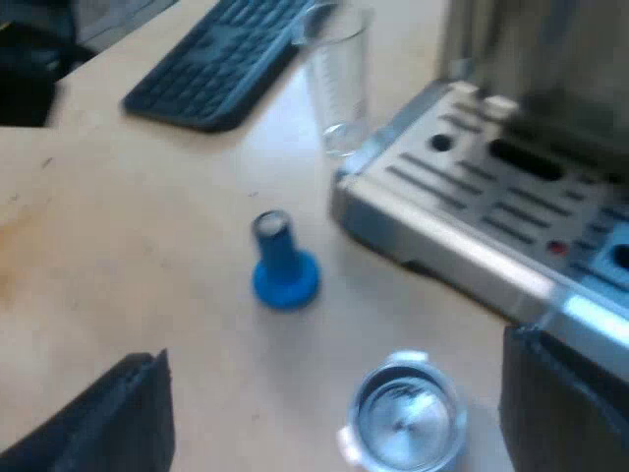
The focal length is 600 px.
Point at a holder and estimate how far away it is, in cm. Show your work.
Location: (405, 418)
Endpoints: (351, 411), (467, 411)
Span in the image = 467 − 351 = 116 px
True span ≈ 5.9 cm
Distance from the camera = focal length × true span / span in the image = 600 × 5.9 / 116 = 30.5 cm
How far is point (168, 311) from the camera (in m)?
0.449
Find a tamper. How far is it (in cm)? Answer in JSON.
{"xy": [283, 261], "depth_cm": 40.5}
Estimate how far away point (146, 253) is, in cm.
48.6
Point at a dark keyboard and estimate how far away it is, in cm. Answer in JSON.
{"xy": [217, 59], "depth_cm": 60.5}
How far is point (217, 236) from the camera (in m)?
0.485
